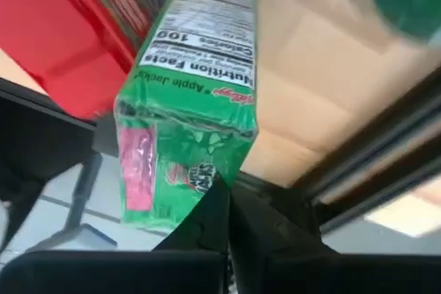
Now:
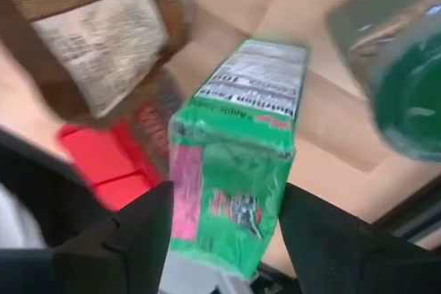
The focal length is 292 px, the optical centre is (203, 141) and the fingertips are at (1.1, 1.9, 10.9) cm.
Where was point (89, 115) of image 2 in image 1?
out of view
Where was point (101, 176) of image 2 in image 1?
[47, 60]
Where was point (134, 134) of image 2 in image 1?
out of view
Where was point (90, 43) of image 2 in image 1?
out of view
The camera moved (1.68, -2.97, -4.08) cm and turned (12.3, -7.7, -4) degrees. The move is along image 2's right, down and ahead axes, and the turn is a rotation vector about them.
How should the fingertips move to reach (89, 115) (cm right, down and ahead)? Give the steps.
In image 1: out of view, so can't triangulate
Depth by eye ≈ 10.8 cm
Right of the camera = (x − centre x) × depth ÷ focal length = (89 − 203) × 10.8 ÷ 292 = -4.2 cm
Down from the camera = (y − centre y) × depth ÷ focal length = (115 − 141) × 10.8 ÷ 292 = -1.0 cm
From the fingertips = (right, down, depth) − fingertips = (-4.2, -1.0, 10.8) − (1.1, 1.9, 10.9) = (-5.3, -2.9, -0.1) cm
Between the fingers? no
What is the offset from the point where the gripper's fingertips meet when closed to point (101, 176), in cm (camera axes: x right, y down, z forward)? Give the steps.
In image 1: (47, 60)
Lens distortion: small
Without the rotation = (47, 60) rotated by (-12.3, 7.7, 4) degrees = (102, 119)
Shift in y = 119 − 176 = -57 px
Pixels from centre = 119 − 141 = -22 px
Depth = (focal length × move down − pixels from centre × move ahead) ÷ shift = (292 × (-2.97) − (-22) × (-4.08)) ÷ (-57) = (-867.24 − 89.76) ÷ (-57) = -957 ÷ (-57) = 16.8 cm
Right of the camera = (x − centre x) × depth ÷ focal length = (101 − 203) × 16.8 ÷ 292 = -5.9 cm
Down from the camera = (y − centre y) × depth ÷ focal length = (176 − 141) × 16.8 ÷ 292 = 2.0 cm
From the fingertips = (right, down, depth) − fingertips = (-5.9, 2.0, 16.8) − (1.1, 1.9, 10.9) = (-7.0, 0.1, 5.9) cm
Between the fingers? no
